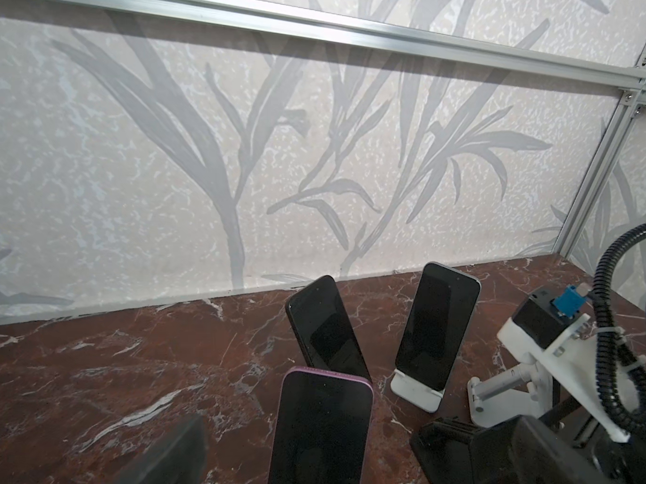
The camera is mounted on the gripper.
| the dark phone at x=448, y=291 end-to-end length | 5.7 inches |
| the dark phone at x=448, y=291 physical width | 2.7 inches |
